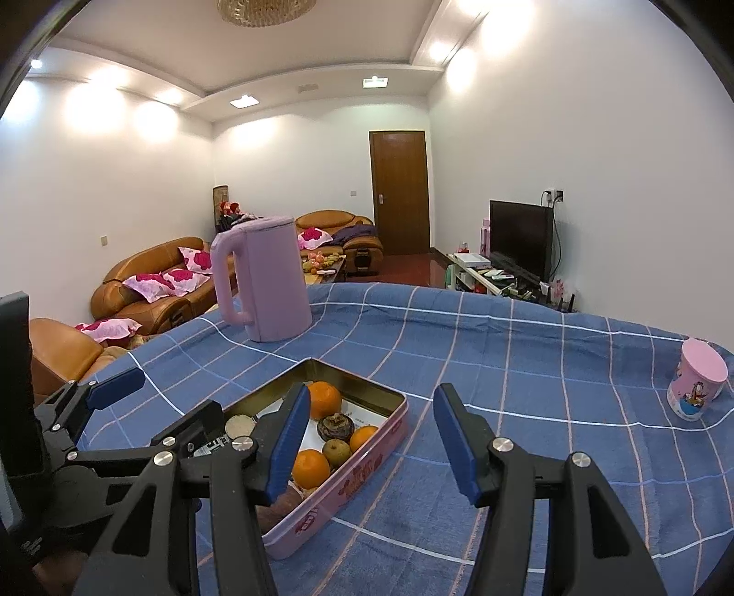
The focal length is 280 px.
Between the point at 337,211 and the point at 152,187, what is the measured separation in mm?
2673

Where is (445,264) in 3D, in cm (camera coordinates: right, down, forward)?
(104.6, -71.2, 378.6)

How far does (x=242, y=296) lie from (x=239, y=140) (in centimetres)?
463.9

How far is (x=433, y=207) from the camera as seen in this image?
4.19 metres

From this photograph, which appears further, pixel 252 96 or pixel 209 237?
pixel 209 237

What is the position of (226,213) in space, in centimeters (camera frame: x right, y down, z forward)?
(-214.8, -152.8, 362.8)

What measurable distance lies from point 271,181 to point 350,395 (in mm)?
4474

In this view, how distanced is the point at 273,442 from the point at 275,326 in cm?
43.7

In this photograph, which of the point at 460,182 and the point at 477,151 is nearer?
the point at 477,151

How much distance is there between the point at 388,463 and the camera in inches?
9.60

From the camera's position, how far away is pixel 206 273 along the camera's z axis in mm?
2680

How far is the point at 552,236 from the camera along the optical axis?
4.264ft

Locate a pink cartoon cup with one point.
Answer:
(697, 387)

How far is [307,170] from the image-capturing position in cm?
388.7

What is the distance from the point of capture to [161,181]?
8.382ft

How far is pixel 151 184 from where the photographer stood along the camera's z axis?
2387 mm

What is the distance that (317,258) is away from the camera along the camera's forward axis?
2201 mm

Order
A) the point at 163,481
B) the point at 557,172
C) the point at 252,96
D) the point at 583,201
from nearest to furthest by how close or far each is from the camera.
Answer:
1. the point at 163,481
2. the point at 583,201
3. the point at 557,172
4. the point at 252,96

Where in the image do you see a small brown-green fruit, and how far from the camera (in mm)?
(333, 451), 234 mm
